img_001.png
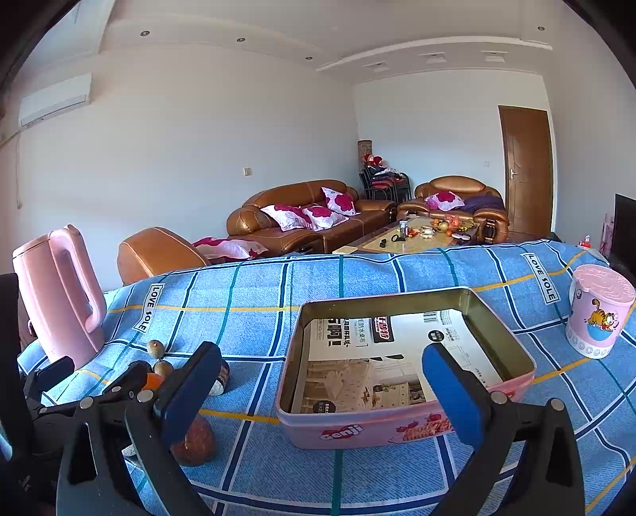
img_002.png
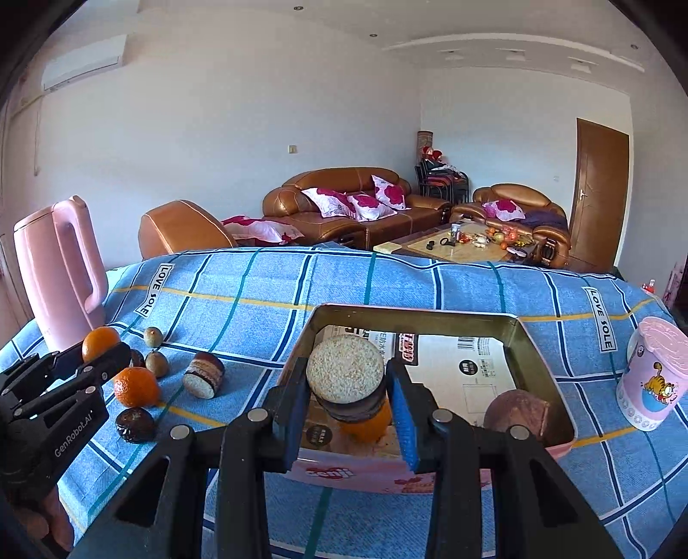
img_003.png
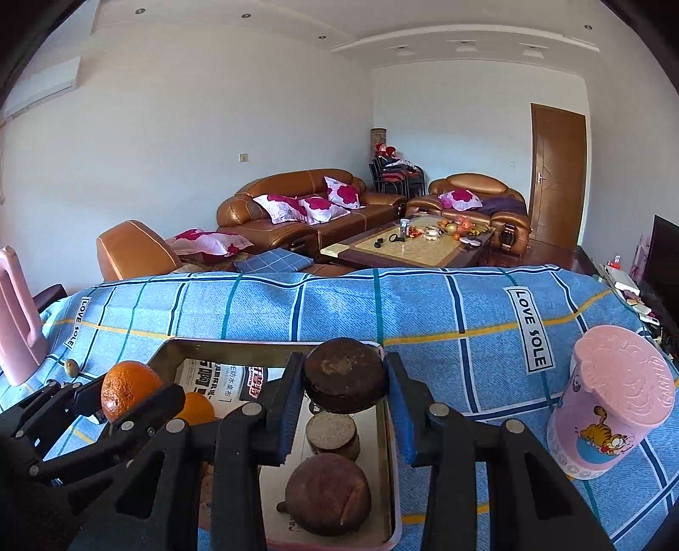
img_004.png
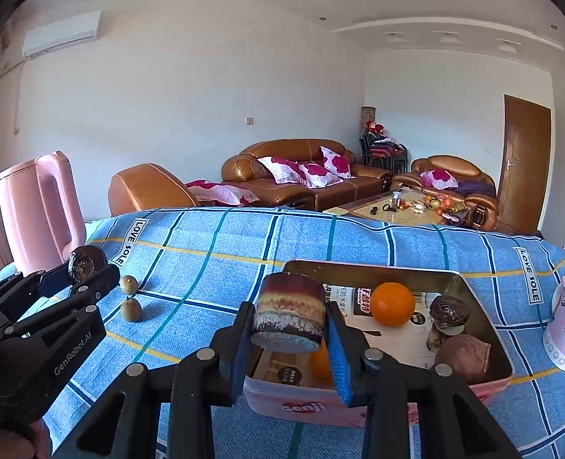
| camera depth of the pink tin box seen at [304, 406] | 0.1 m |
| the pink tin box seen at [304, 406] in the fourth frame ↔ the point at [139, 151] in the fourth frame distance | 2.4 m |
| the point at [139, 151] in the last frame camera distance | 1.9 m |
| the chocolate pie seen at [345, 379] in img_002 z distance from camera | 0.1 m |
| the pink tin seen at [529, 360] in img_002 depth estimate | 0.2 m |
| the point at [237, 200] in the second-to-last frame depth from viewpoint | 2.2 m |
